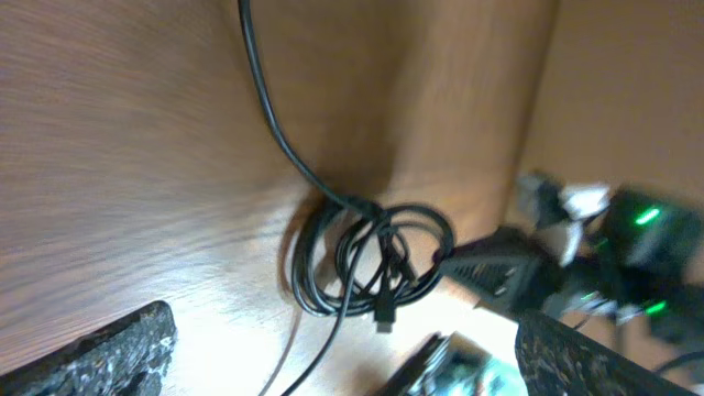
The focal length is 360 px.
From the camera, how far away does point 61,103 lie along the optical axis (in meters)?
0.14

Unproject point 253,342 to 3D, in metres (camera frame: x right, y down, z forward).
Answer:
(-0.076, 0.109, 0.270)

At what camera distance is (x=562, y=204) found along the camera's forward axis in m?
0.32

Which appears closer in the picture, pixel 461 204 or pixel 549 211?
pixel 549 211

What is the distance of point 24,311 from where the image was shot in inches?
5.87

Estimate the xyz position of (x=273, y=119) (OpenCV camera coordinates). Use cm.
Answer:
(-5.0, -5.0, 22.3)

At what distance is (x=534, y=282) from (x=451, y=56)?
10.43 inches

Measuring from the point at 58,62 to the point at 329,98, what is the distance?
0.536 feet

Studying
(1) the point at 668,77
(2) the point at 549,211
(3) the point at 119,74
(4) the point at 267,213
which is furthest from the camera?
(1) the point at 668,77

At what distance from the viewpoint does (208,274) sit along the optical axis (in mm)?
220

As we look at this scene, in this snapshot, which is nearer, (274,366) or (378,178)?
(274,366)

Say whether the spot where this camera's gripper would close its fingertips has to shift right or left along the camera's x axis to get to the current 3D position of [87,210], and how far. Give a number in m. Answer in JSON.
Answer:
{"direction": "left", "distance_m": 0.118}

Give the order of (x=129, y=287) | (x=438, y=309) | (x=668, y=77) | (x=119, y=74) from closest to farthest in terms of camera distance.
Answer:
(x=119, y=74) < (x=129, y=287) < (x=438, y=309) < (x=668, y=77)

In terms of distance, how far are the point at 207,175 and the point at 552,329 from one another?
0.18 meters

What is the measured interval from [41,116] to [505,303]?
0.36m

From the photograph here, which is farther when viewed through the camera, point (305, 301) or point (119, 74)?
point (305, 301)

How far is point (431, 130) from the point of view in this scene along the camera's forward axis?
1.395 feet

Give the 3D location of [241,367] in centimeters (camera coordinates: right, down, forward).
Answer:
(-8.4, 12.7, 26.6)

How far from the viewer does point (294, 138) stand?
248 millimetres

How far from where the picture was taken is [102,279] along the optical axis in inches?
6.72

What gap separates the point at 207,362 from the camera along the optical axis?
23.8 cm

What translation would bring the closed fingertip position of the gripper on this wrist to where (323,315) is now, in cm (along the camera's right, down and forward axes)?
(-2.6, 7.2, 22.9)

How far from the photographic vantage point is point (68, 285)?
160 millimetres

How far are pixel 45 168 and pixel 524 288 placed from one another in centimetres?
35.7

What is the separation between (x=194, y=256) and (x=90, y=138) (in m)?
0.09

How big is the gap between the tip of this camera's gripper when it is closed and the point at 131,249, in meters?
0.14

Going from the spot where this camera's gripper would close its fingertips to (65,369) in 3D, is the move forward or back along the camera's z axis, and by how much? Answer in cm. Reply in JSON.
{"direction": "back", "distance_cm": 3.7}
